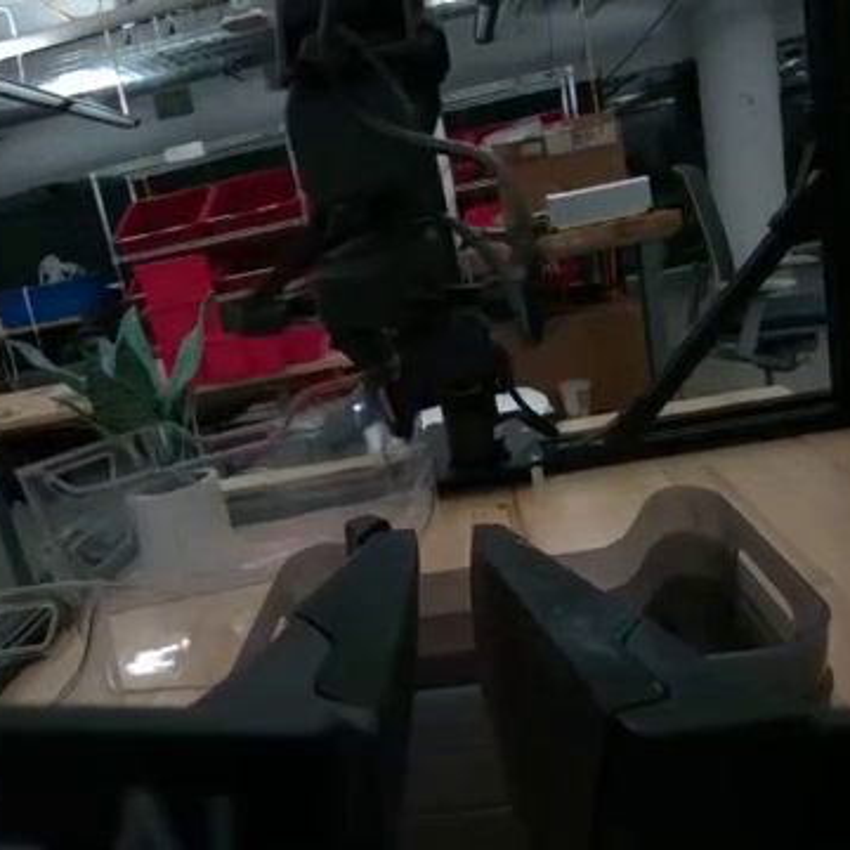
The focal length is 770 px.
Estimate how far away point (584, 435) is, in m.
0.80
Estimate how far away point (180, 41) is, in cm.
454.5
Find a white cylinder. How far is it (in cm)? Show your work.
Pixel: (740, 116)
Opposite edges: (704, 134), (779, 129)
Apparent size = sqrt((779 - 704)**2 + (134 - 129)**2) = 75 px
Actual size ~ 37.4 cm
Depth = focal length * actual size / apparent size = 770 * 37.4 / 75 = 384.0 cm
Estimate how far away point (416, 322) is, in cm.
42.1
